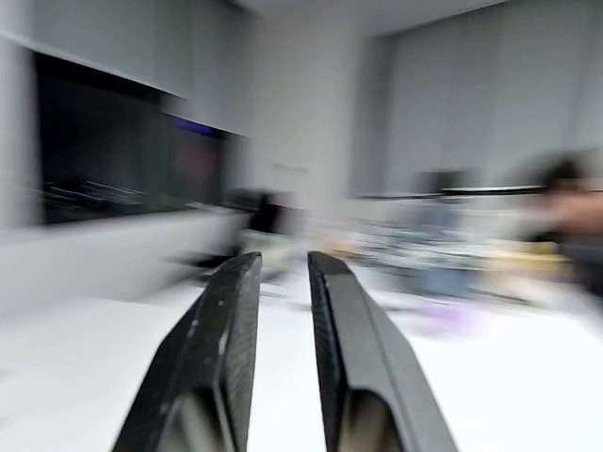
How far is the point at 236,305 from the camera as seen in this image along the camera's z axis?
0.225 ft

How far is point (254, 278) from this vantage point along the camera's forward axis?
0.094 m

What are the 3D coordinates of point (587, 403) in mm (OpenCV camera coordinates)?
(430, 237, 408)

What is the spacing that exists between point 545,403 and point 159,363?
576 millimetres

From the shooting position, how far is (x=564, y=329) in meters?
0.612

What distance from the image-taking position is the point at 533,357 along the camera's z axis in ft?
1.729

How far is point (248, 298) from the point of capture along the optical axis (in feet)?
0.267

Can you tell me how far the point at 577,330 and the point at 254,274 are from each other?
0.821 m

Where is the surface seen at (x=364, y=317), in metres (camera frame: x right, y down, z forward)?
(0.016, 0.017, 0.066)

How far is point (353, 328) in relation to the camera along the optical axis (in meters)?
0.063

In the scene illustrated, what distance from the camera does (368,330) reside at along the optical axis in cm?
6.3

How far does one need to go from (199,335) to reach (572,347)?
767mm

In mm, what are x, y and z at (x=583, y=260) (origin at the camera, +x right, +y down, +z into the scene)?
(873, 55, 855)

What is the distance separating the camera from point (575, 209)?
2.884 ft

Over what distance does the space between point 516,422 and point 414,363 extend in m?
0.484

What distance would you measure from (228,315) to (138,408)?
2.3cm

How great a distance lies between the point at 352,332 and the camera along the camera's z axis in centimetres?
6.2

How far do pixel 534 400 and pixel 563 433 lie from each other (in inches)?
2.45
